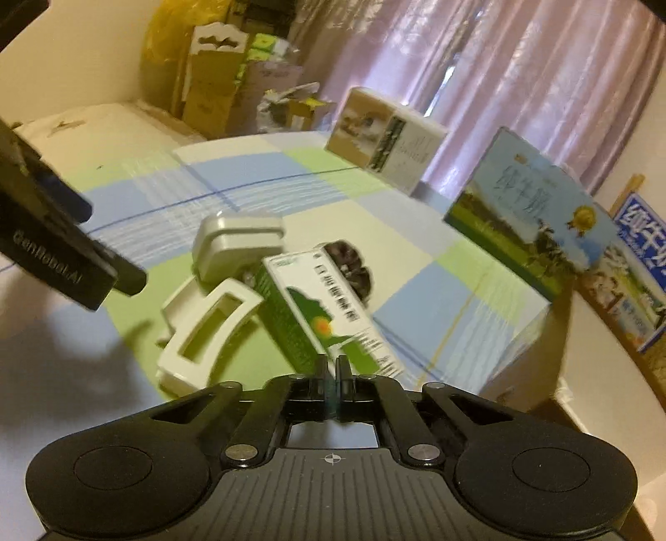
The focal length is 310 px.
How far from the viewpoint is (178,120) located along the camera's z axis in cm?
105.5

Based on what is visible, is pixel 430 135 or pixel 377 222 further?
pixel 430 135

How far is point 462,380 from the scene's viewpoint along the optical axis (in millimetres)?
253

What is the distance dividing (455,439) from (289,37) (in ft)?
6.85

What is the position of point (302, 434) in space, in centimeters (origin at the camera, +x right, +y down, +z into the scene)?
(-1.7, 8.6, 16.9)

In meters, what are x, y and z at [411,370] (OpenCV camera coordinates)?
(0.065, 0.066, 0.241)

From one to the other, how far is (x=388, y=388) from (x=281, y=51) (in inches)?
59.05

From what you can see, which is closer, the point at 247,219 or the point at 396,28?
the point at 247,219

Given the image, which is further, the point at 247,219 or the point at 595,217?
the point at 595,217

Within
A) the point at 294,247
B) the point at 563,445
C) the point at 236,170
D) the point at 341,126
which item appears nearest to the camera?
the point at 563,445

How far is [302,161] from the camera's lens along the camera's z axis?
458 mm

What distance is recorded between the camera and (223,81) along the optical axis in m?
0.89

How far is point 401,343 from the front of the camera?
0.850ft

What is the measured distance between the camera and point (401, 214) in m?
0.46

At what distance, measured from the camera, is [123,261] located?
13.5 centimetres

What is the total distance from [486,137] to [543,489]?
1.50 metres

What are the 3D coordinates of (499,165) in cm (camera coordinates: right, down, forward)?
(26.7, -19.5, 41.6)

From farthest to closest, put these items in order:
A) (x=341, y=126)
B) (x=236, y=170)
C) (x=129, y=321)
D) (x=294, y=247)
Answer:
(x=341, y=126) → (x=236, y=170) → (x=294, y=247) → (x=129, y=321)

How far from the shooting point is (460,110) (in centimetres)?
117.7

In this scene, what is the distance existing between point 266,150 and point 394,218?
0.22 meters

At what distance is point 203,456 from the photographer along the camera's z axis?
0.175ft

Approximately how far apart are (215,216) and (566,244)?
524 millimetres

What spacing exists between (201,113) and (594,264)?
129.5 centimetres
